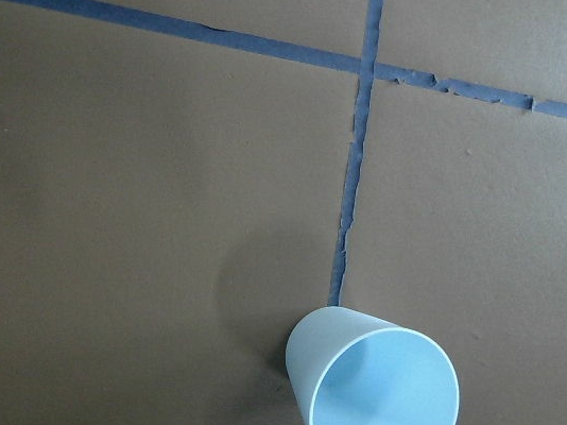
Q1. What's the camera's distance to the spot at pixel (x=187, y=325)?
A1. 29.3 cm

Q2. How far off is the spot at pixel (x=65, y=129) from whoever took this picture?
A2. 26.9 cm

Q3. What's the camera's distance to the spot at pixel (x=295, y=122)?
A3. 29.9 cm

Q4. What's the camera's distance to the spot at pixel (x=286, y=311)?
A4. 30.7 cm

